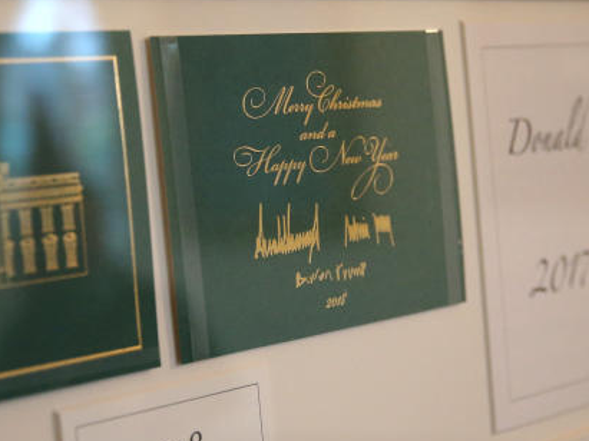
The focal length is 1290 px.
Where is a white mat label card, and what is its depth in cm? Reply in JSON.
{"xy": [585, 211], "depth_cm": 70.3}
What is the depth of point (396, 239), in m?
0.63
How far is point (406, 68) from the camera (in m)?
0.63
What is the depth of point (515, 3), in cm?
67.3
